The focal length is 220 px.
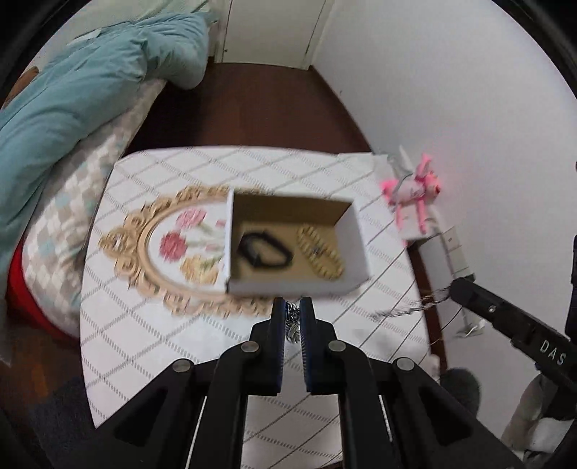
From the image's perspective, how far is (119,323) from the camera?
0.22 meters

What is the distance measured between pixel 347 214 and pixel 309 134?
1.05 metres

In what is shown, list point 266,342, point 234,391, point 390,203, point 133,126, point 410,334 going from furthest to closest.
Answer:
point 390,203 > point 133,126 > point 410,334 > point 266,342 > point 234,391

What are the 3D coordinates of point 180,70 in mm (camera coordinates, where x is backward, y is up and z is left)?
(-560, 659, 415)

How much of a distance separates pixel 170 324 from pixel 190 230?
0.457ft

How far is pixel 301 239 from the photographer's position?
339 millimetres

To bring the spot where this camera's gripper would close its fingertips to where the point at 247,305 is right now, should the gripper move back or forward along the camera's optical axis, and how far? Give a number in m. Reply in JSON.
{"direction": "forward", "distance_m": 0.153}

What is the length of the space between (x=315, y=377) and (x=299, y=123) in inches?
54.86

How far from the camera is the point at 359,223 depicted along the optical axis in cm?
29.7

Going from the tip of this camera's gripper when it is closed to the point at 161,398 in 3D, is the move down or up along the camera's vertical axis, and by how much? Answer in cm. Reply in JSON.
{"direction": "down", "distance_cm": 2.2}

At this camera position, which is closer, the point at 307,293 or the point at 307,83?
the point at 307,293

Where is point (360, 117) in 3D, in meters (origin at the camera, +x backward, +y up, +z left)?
(-1.193, 0.811, -0.445)

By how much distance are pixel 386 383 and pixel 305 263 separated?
0.859 feet

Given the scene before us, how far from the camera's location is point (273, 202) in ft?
0.99

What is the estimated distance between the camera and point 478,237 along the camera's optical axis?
0.59 metres

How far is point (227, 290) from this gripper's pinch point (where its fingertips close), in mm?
159

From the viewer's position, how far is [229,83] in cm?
130.0

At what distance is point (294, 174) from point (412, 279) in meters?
0.30

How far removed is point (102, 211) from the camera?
0.28 meters

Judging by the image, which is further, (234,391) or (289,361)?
(289,361)

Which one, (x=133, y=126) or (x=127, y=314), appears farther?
(x=133, y=126)

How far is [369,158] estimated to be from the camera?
0.85 meters

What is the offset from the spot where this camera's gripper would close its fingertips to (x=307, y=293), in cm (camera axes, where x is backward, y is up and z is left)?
(-17.2, -3.3, -2.4)

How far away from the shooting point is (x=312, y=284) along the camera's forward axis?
0.26m

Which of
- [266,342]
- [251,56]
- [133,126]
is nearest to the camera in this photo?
[266,342]

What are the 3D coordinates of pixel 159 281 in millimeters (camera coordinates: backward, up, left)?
(-263, -50, 179)

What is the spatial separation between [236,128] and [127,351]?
1161 millimetres
